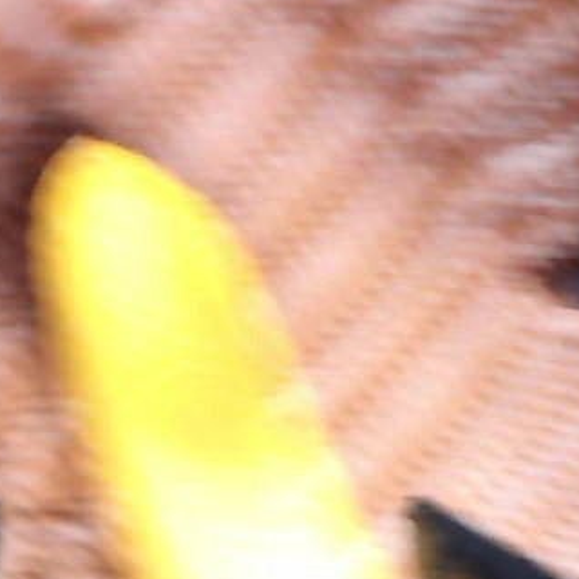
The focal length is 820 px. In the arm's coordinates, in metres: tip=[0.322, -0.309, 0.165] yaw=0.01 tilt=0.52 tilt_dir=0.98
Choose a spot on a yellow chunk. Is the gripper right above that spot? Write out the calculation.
Yellow chunk: at (208, 507)
Where the gripper would land: (142, 502)
Offset right in the image ~ 0.014 m
Offset up in the image ~ -0.001 m
Image right, in the arm's axes = (cos(yaw), sin(yaw)) = (cos(0.01), sin(0.01)) = (1.000, 0.010)
Image up, in the arm's axes = (-sin(yaw), cos(yaw)) = (-0.010, 1.000)
Move = offset right * image right + offset up * image up = 0.014 * (1.000, 0.010) + (-0.001) * (-0.010, 1.000) = (0.014, -0.001) m
Target = tip + move = (0.322, -0.309) + (0.014, -0.001) = (0.336, -0.310) m
Distance to move = sqrt(0.014**2 + (-0.001)**2) = 0.014 m
Lined up (within 0.02 m)? 0.014 < 0.02, so yes
